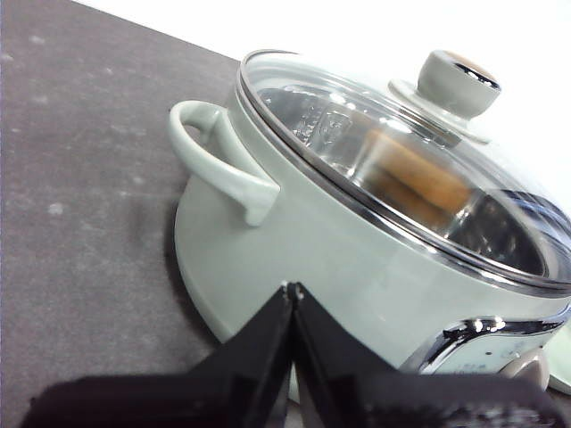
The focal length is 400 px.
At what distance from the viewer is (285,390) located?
4.47 inches

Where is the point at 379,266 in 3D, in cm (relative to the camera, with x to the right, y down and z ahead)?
(3.7, 2.2, 17.0)

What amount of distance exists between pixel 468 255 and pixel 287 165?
85mm

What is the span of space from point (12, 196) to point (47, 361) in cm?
12.9

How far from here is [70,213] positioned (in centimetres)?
28.4

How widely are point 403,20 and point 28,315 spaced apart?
79.0 cm

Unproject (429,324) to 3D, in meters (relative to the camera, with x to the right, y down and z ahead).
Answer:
(0.060, 0.048, 0.178)

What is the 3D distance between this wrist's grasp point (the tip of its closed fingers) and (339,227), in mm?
49

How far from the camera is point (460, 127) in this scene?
0.733 feet

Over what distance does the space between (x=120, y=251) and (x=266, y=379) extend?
0.732 ft

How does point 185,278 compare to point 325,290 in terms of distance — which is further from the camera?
point 185,278

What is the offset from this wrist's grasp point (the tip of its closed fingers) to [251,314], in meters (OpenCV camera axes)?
(-0.021, 0.025, 0.080)

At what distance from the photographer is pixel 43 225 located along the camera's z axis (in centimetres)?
26.5

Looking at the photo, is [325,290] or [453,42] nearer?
[325,290]

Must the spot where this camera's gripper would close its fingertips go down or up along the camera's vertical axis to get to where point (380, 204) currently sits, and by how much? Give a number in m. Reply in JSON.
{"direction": "up", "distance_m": 0.031}

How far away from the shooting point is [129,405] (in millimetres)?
53

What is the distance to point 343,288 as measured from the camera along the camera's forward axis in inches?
7.06

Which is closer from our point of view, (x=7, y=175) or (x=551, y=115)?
(x=7, y=175)

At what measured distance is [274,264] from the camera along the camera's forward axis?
0.195 meters

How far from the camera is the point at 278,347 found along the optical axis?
0.322 ft

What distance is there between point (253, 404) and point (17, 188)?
0.921ft

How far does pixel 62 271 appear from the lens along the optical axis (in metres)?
0.245

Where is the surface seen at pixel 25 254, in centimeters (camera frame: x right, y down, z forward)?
(-15.9, 2.4, 24.3)

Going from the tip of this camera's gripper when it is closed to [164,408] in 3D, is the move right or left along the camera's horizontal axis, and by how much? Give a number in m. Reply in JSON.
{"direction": "left", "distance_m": 0.016}

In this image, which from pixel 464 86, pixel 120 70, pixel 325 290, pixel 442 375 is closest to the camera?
pixel 442 375

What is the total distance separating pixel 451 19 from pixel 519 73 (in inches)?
6.76

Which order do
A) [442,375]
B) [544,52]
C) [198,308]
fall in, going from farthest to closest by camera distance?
[544,52] > [198,308] > [442,375]
